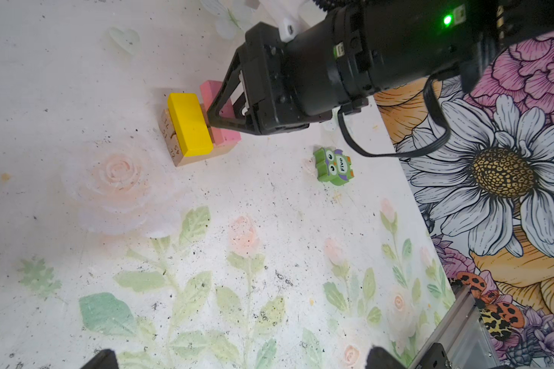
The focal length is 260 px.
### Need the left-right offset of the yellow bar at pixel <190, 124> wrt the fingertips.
0.051 metres to the left to line up with the yellow bar at pixel <190, 124>.

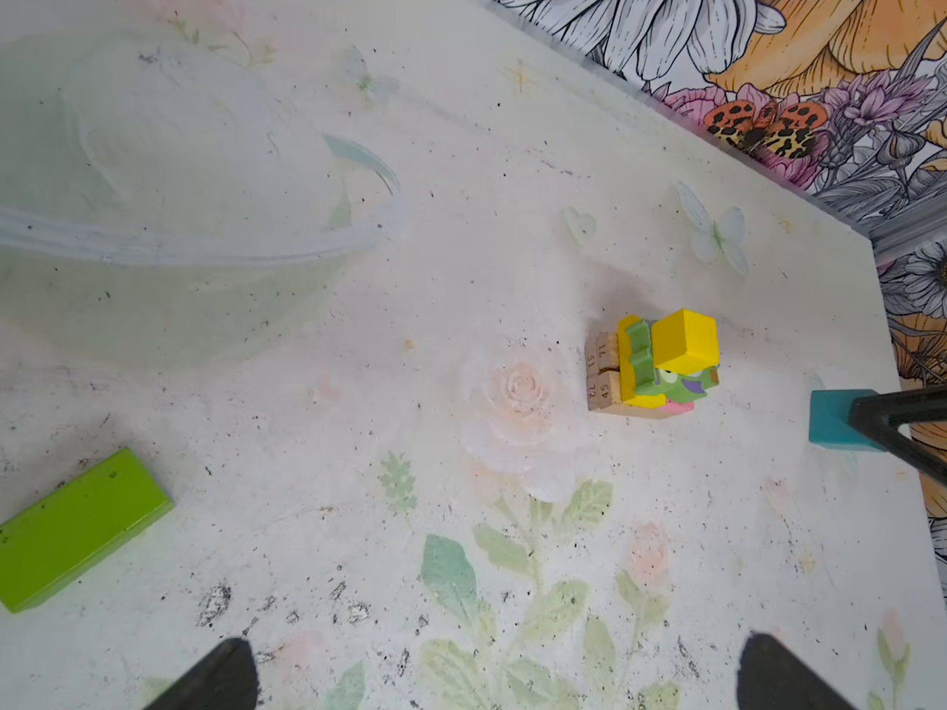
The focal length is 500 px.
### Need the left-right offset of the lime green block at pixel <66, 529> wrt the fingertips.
0.172 metres to the left to line up with the lime green block at pixel <66, 529>.

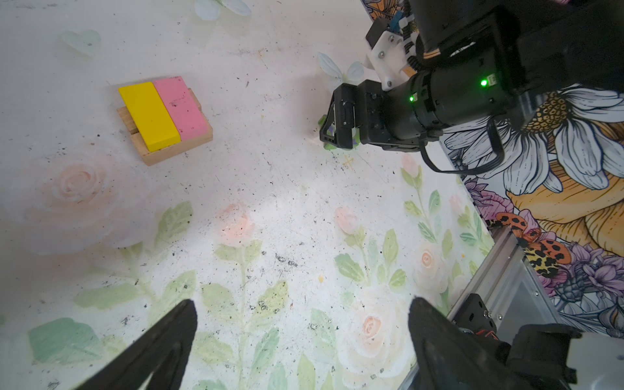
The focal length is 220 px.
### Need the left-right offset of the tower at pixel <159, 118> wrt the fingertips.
0.141 metres to the left to line up with the tower at pixel <159, 118>.

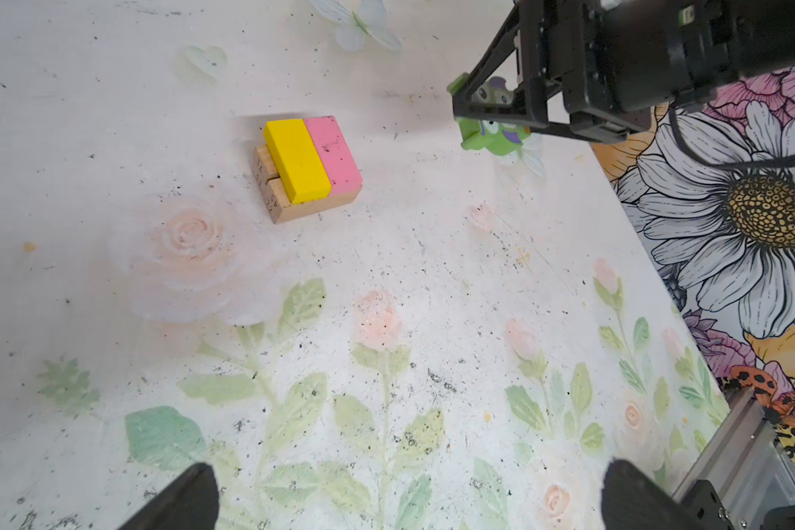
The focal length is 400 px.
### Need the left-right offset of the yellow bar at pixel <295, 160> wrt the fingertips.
0.085 metres to the left to line up with the yellow bar at pixel <295, 160>.

